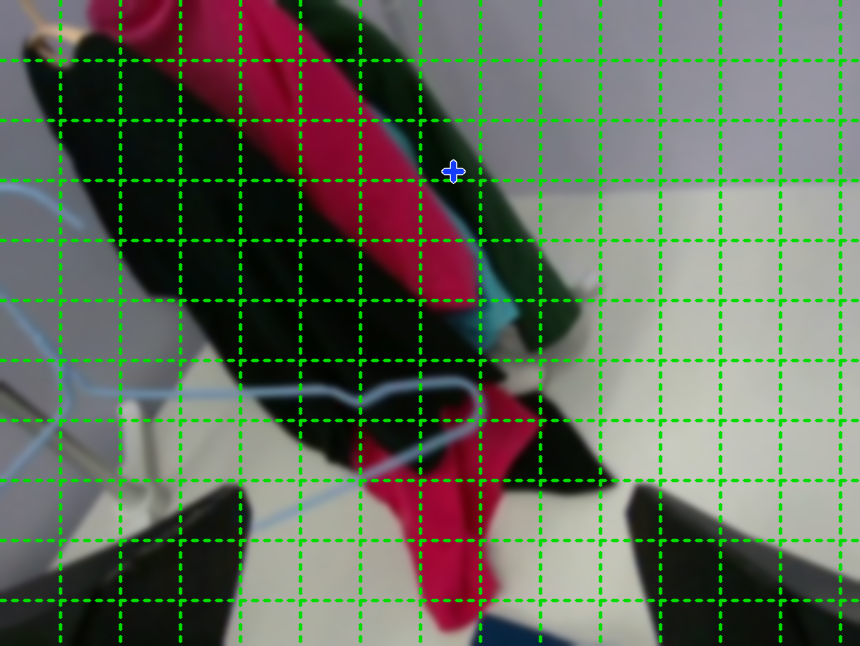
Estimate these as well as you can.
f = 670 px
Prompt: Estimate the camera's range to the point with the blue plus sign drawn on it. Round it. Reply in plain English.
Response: Roughly 20 inches from the viewpoint.

